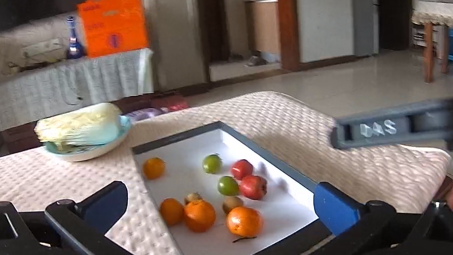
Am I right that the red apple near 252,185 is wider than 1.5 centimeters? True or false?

true

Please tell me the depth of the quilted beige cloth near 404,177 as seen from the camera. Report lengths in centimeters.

34.2 centimeters

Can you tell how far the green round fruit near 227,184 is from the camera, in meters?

0.377 meters

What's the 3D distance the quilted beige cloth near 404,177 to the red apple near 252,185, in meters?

0.221 meters

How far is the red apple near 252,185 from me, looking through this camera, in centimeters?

35.8 centimeters

